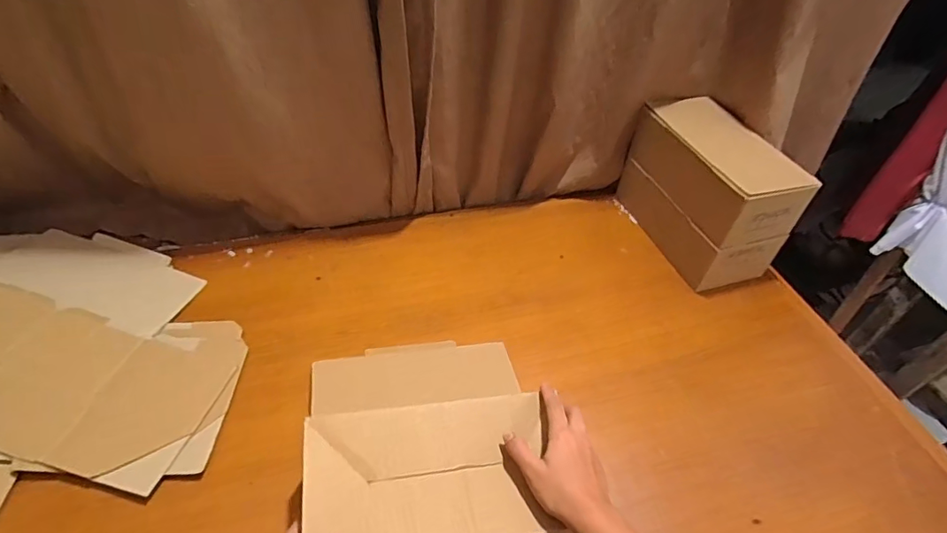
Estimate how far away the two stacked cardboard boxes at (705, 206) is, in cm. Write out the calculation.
Edge pixels: (632, 140), (778, 252)
True span ≈ 32.1 cm
Apparent span = √((778 - 632)² + (252 - 140)²) = 184 px
Focal length ≈ 500 px
Distance from the camera = focal length × true span / apparent span = 500 × 32.1 / 184 = 87.2 cm
